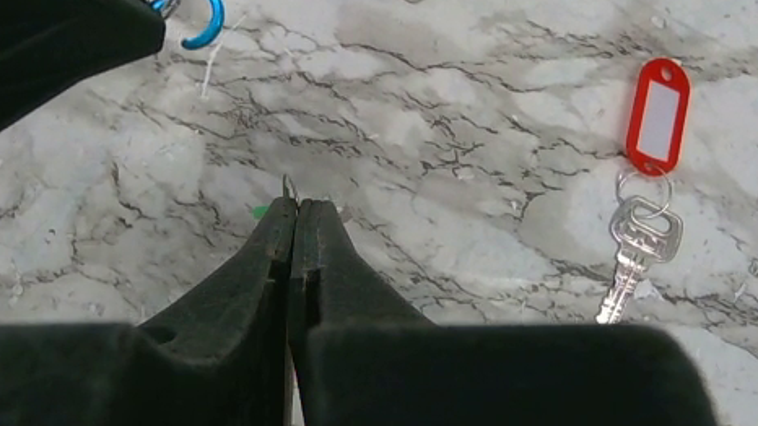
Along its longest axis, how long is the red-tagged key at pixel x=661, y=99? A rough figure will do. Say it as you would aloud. Two inches
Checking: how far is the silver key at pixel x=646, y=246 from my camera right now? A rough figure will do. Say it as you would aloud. Nine inches
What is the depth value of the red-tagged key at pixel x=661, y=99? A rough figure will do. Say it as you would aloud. Ten inches
